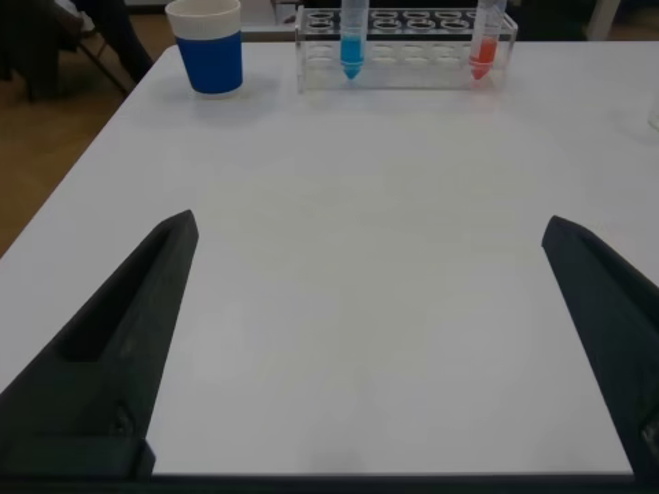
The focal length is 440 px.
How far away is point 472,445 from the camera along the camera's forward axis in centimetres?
22.6

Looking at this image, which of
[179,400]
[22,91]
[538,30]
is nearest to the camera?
[179,400]

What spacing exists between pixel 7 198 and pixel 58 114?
61.7 cm

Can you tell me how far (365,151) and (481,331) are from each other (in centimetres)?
21.4

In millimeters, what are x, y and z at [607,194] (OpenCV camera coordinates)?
(237, -45, 375)

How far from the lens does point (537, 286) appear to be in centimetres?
30.1

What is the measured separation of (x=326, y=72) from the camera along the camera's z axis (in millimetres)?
510

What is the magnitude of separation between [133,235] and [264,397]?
0.173 m

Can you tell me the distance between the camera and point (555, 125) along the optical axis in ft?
1.500

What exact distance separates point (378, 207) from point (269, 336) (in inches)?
5.74

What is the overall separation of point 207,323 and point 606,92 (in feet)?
1.694

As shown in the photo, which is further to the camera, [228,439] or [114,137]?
[114,137]

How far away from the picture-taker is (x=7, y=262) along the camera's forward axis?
12.54 inches

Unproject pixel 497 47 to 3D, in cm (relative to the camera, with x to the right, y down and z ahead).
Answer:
(18.6, -22.1, 48.7)

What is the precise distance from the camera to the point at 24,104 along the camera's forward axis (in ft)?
6.810

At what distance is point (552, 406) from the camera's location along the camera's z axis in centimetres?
24.0

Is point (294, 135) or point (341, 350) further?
point (294, 135)

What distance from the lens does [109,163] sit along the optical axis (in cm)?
40.7

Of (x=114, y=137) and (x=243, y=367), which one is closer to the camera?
(x=243, y=367)

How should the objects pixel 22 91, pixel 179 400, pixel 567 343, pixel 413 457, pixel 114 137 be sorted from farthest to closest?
pixel 22 91 > pixel 114 137 > pixel 567 343 > pixel 179 400 > pixel 413 457

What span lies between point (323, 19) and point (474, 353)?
42.5 centimetres

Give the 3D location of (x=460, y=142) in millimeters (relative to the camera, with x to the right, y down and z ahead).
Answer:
(129, -103, 435)

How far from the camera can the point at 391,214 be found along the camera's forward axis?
13.96 inches
